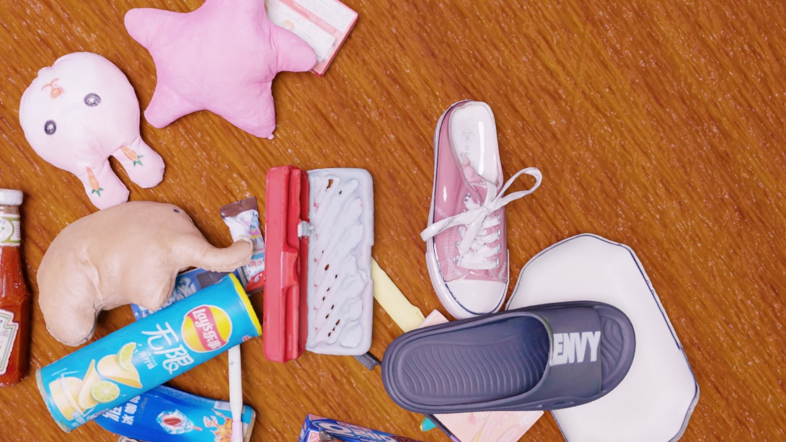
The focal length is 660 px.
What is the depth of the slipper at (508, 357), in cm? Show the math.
Edge pixels: (382, 370), (635, 349)
Actual size across the line of sight ≈ 25.4 cm
Apparent size = sqrt((635 - 382)^2 + (370 - 349)^2) = 254 px
Depth = focal length * actual size / apparent size = 660 * 25.4 / 254 = 66.0 cm
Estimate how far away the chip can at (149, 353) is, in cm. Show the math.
Edge pixels: (46, 403), (250, 301)
Actual size across the line of sight ≈ 22.8 cm
Apparent size = sqrt((250 - 46)^2 + (403 - 301)^2) = 228 px
Depth = focal length * actual size / apparent size = 660 * 22.8 / 228 = 66.0 cm
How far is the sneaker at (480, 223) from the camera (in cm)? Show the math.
Edge pixels: (487, 104), (457, 319)
Actual size across the line of sight ≈ 22.6 cm
Apparent size = sqrt((487 - 457)^2 + (319 - 104)^2) = 217 px
Depth = focal length * actual size / apparent size = 660 * 22.6 / 217 = 68.7 cm
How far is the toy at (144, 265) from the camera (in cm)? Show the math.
Edge pixels: (48, 332), (250, 240)
Actual size across the line of sight ≈ 22.4 cm
Apparent size = sqrt((250 - 48)^2 + (332 - 240)^2) = 222 px
Depth = focal length * actual size / apparent size = 660 * 22.4 / 222 = 66.6 cm
